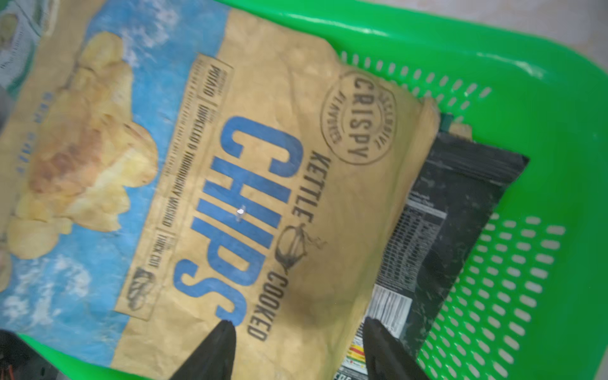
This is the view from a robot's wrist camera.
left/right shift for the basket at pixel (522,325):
right by 11.3 cm
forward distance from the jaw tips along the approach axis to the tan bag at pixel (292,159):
4.7 cm
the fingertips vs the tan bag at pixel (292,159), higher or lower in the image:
lower
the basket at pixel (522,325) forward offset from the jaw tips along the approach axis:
0.9 cm
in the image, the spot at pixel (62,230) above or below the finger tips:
above
